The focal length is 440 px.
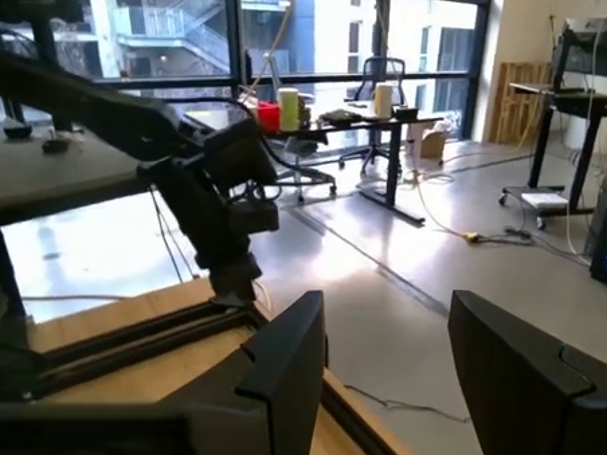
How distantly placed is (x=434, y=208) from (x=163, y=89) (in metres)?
2.38

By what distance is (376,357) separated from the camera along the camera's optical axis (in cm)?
190.2

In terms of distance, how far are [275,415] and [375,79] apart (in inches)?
181.96

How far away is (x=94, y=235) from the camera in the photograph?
3.04m

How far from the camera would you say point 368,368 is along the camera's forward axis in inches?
72.58

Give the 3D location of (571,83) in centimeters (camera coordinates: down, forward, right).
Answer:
(-105.5, 297.0, 195.8)

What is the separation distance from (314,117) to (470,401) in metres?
2.65

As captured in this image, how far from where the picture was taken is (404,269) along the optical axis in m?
2.62

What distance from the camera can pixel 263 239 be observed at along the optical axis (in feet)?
9.91

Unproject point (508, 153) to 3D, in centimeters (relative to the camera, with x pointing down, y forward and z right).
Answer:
(-89.9, 503.5, 248.8)

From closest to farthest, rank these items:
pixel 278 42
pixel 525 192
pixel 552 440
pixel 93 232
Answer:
pixel 552 440 < pixel 93 232 < pixel 525 192 < pixel 278 42

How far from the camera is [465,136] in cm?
549.3

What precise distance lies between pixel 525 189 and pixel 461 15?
2.57 meters

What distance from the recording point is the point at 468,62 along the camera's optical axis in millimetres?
5134

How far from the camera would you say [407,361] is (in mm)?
1866

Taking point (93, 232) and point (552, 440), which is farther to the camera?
point (93, 232)

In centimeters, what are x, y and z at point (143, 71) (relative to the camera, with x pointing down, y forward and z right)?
(-121.6, 354.3, -123.9)

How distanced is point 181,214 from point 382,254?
7.772 ft

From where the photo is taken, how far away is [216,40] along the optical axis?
11.940ft

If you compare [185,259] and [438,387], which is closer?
[438,387]

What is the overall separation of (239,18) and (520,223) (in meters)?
2.75

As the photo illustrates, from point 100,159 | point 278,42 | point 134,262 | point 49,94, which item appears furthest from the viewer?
point 278,42

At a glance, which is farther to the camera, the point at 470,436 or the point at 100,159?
the point at 470,436
